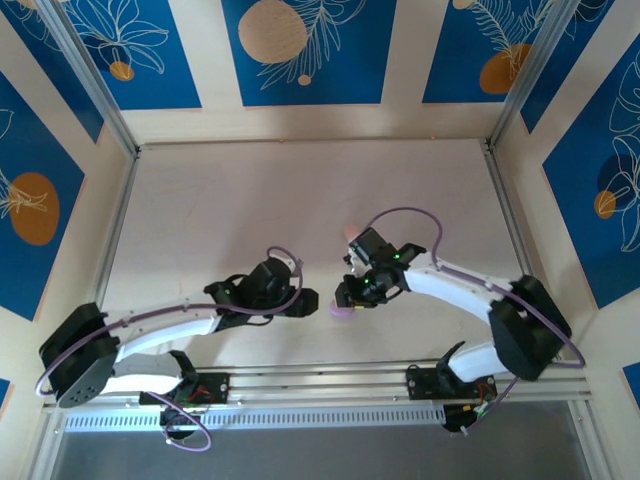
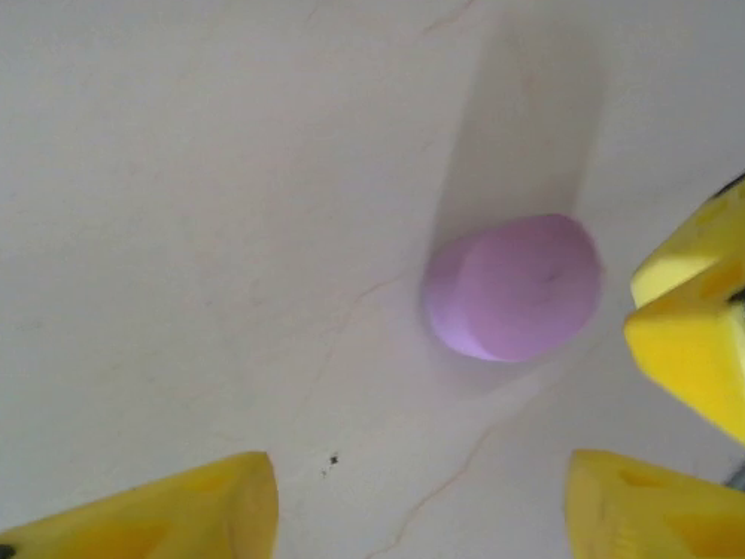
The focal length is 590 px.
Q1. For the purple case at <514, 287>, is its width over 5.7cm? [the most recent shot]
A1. No.

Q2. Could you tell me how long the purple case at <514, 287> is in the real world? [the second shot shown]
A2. About 6.0cm.

